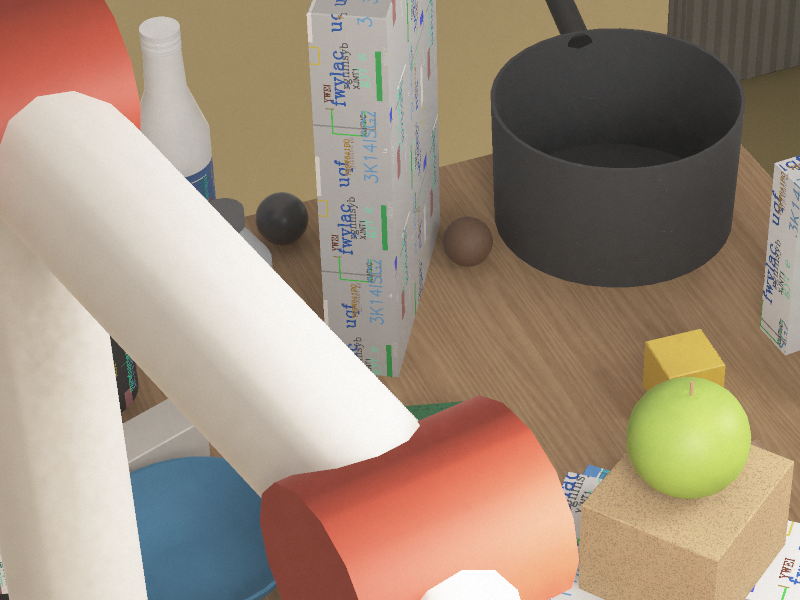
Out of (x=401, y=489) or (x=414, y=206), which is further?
(x=414, y=206)

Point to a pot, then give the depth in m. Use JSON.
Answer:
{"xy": [615, 125], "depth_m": 2.005}

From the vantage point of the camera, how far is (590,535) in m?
1.50

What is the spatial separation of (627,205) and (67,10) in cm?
83.6

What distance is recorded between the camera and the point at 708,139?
196.0 centimetres

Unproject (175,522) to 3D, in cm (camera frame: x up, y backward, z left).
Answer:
(-15.5, -166.2, 15.7)

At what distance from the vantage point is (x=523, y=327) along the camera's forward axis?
6.021 feet

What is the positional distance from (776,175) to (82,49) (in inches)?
31.57

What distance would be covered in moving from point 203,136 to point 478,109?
1.59 meters

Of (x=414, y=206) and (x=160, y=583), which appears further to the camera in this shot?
(x=414, y=206)

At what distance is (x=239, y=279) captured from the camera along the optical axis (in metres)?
1.01

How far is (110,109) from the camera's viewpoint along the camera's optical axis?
41.35 inches

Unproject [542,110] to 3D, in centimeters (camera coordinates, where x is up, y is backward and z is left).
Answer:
(15.7, -197.7, -11.8)

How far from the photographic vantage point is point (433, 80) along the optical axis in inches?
72.09

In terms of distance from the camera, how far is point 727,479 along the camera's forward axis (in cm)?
145.6

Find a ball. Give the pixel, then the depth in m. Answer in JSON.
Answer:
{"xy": [281, 218], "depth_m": 1.895}

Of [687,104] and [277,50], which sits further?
[277,50]

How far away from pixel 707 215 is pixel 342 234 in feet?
1.04

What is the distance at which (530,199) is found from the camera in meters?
1.85
